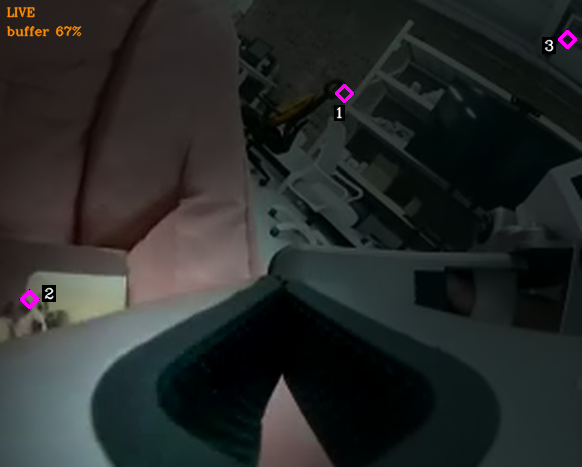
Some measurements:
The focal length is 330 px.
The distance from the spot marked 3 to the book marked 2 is 11.5 ft.
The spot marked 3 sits 6.7 ft from the camera.
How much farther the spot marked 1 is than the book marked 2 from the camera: 10.4 ft.
